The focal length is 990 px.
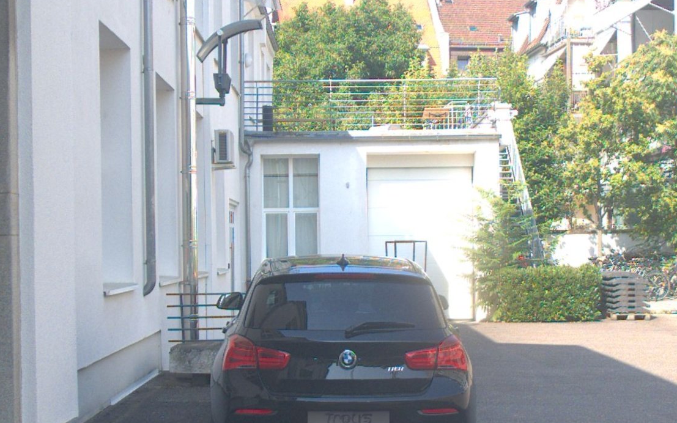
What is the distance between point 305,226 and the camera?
74.4ft

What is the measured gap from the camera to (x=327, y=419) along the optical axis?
19.4 ft

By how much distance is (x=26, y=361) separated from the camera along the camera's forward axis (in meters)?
5.15

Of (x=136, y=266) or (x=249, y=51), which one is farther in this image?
(x=249, y=51)

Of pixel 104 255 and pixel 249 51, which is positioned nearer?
pixel 104 255

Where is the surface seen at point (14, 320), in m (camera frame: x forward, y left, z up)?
(5.02, 1.64, -0.53)

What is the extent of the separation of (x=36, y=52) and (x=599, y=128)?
24990 mm

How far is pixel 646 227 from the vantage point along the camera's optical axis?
3067cm

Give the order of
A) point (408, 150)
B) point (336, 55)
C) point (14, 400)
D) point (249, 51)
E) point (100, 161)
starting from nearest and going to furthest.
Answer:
point (14, 400)
point (100, 161)
point (408, 150)
point (249, 51)
point (336, 55)

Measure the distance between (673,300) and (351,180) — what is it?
28.2ft

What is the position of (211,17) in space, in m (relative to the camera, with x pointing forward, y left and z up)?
(16.25, 2.07, 3.02)

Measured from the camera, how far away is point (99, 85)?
34.1ft

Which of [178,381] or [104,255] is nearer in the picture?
[104,255]

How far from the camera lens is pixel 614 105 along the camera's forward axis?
28.8m

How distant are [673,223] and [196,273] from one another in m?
20.1

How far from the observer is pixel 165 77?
12401mm

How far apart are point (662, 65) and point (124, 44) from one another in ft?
69.7

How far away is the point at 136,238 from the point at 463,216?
1324 centimetres

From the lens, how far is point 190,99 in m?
13.3

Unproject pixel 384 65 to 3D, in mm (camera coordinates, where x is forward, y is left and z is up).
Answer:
(53175, -2495, 7456)

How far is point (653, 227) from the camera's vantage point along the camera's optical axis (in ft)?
101

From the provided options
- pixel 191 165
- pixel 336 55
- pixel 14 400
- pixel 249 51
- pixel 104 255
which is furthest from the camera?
pixel 336 55

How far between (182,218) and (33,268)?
8.33m
